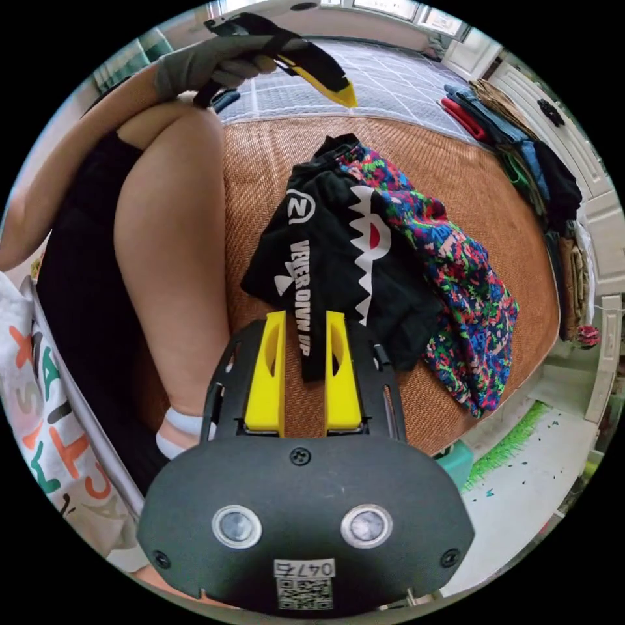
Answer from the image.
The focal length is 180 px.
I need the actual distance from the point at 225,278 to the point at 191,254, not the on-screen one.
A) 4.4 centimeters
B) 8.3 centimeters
B) 8.3 centimeters
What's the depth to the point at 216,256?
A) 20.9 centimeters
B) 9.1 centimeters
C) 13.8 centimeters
A) 20.9 centimeters
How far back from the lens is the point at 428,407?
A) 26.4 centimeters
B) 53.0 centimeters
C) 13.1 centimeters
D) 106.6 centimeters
A) 26.4 centimeters
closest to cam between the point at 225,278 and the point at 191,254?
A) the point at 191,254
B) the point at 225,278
A) the point at 191,254
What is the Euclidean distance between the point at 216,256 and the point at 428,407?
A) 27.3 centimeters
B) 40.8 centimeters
B) 40.8 centimeters
